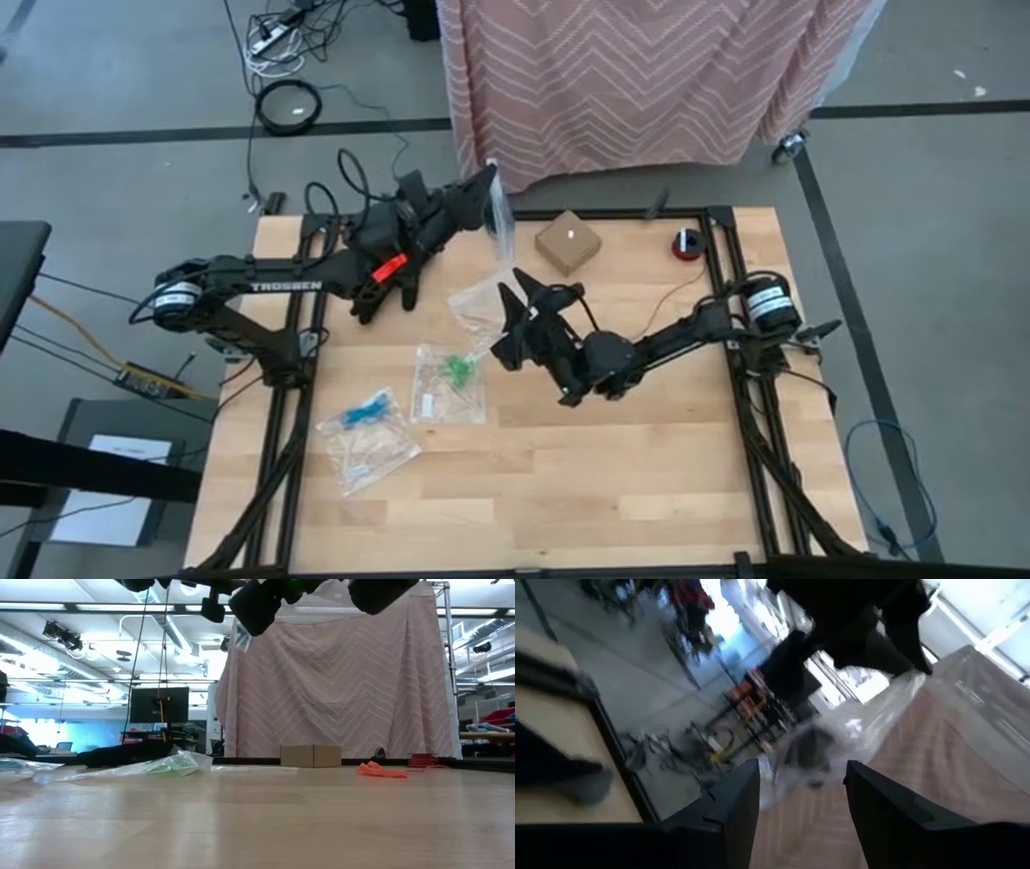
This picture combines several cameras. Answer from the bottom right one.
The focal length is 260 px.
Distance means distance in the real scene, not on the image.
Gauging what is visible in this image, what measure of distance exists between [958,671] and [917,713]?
25.9cm

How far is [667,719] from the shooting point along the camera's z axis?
2724 mm

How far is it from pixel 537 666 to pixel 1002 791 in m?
1.334

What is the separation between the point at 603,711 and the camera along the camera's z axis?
528 mm

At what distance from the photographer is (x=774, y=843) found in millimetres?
974

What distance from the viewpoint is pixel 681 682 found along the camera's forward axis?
13.129 feet

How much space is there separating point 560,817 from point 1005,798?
1.215 m

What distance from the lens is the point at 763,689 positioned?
280.7cm

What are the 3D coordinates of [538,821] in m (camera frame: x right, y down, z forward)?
(-0.277, 0.113, 0.304)

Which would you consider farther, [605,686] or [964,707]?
[605,686]

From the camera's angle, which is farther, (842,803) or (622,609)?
(622,609)

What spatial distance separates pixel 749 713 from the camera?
2.888m

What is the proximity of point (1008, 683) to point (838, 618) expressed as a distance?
1179mm

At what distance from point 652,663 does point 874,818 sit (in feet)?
12.810

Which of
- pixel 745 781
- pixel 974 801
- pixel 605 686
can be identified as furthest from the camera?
pixel 605 686

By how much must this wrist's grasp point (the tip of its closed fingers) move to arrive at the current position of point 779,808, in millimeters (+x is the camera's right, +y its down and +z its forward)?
(7, 297, 883)

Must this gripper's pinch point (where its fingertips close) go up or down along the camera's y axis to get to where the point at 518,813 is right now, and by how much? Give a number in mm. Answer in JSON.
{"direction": "down", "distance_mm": 81}

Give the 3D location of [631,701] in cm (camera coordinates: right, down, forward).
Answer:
(-129.0, -21.7, 235.0)

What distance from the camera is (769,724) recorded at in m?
2.991

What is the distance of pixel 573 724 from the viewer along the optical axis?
45.6 centimetres

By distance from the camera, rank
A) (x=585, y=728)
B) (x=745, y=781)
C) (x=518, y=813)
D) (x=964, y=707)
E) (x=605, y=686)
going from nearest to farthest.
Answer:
(x=745, y=781)
(x=518, y=813)
(x=585, y=728)
(x=964, y=707)
(x=605, y=686)

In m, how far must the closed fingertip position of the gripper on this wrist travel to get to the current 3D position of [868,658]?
0.124

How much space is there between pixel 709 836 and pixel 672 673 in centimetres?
423.6

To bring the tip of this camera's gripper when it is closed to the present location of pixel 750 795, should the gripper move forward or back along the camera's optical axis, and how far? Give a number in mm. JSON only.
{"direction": "back", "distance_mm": 27}

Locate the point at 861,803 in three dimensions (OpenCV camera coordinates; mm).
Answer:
(29, 26, 86)

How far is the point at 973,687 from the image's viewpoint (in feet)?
3.323

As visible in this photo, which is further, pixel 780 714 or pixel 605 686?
pixel 780 714
